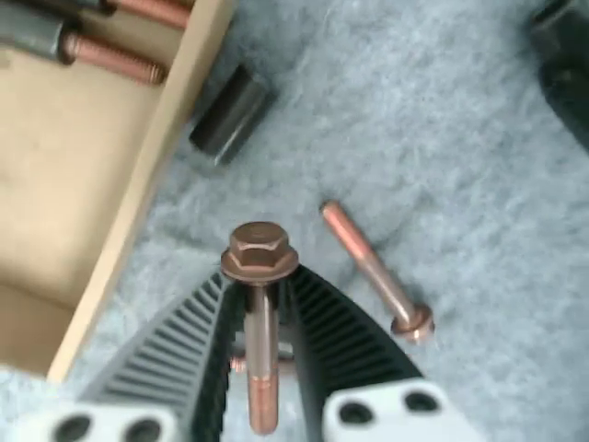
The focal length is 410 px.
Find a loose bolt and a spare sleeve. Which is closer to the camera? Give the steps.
Loose bolt: pixel (368, 266), depth: about 18.4 cm
Spare sleeve: pixel (229, 116), depth: about 15.0 cm
Depths: 15.0 < 18.4
Closer to the camera: spare sleeve
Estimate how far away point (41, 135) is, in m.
0.171
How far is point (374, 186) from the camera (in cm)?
17.6
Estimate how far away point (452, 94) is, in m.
0.162
